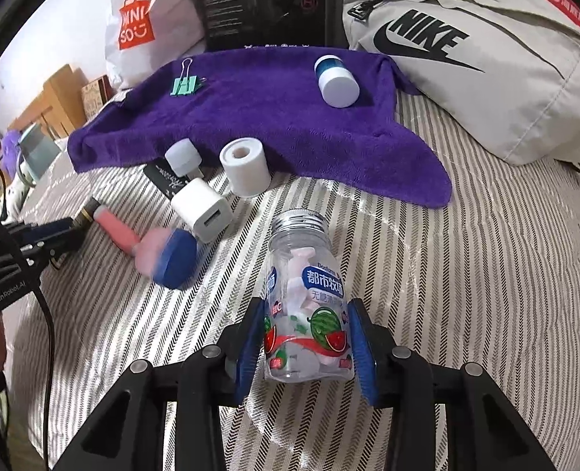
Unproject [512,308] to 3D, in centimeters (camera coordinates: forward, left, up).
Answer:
(10.6, -14.2, -4.7)

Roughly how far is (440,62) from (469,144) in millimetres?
90

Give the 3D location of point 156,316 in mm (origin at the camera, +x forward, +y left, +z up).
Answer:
(128, 81, -48)

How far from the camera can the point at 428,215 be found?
0.147 metres

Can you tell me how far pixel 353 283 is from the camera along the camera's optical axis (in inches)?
5.13

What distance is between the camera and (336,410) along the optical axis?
0.095 meters

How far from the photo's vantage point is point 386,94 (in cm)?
17.8

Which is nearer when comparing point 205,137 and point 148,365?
point 148,365

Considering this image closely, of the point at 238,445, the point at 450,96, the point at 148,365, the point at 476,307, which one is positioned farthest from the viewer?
the point at 450,96

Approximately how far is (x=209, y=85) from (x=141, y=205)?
19.9cm

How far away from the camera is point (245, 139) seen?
156mm

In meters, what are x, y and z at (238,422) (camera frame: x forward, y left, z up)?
(0.094, 0.027, -0.091)

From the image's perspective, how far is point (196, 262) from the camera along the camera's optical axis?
145mm

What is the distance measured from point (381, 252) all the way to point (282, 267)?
68 mm

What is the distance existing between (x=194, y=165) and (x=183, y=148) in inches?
0.62

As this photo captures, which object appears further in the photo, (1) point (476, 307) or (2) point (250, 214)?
(2) point (250, 214)

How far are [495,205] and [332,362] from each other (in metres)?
0.181

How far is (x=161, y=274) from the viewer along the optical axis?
12.5cm

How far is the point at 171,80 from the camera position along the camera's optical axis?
0.299 metres

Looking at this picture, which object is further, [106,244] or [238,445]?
[106,244]

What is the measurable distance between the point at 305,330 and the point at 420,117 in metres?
0.242

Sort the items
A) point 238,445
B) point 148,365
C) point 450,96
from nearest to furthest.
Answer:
point 148,365, point 238,445, point 450,96

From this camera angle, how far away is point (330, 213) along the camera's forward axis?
0.512 ft
